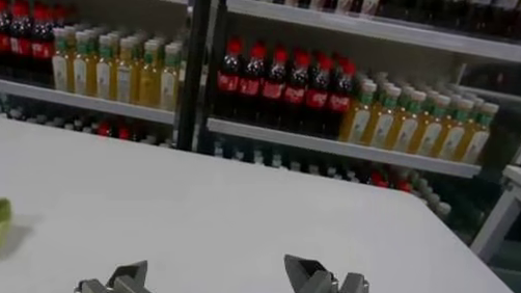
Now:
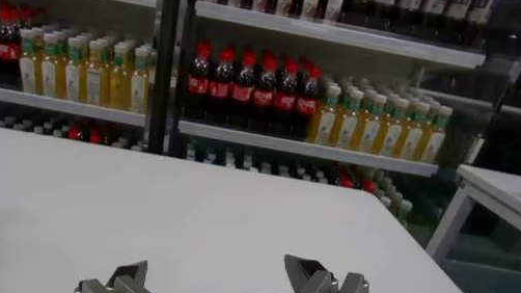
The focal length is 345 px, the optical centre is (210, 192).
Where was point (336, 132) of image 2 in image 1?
[371, 130]
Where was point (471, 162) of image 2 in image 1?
[520, 163]
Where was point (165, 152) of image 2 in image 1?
[193, 149]
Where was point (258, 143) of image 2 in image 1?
[289, 142]
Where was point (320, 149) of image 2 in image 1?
[352, 148]
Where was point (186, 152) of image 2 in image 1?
[214, 150]
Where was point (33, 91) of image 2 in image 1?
[65, 89]
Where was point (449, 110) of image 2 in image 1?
[495, 108]
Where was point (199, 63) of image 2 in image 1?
[229, 60]
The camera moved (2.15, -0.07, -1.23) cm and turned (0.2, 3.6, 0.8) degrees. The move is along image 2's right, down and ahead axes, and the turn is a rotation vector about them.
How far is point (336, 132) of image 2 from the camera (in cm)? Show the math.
Match in image 1: (371, 130)
Lens distortion: small
Without the rotation = (371, 130) rotated by (-0.2, -3.6, -0.8) degrees = (344, 131)
Parallax in x = 344 - 336 = 8 px, too small to triangulate
Depth by eye ~ 113.1 cm
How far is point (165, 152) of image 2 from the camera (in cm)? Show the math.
Match in image 1: (193, 149)
Lens distortion: small
Without the rotation = (193, 149) rotated by (-0.2, -3.6, -0.8) degrees = (171, 150)
Parallax in x = 171 - 165 = 6 px, too small to triangulate
Depth by eye ~ 109.1 cm
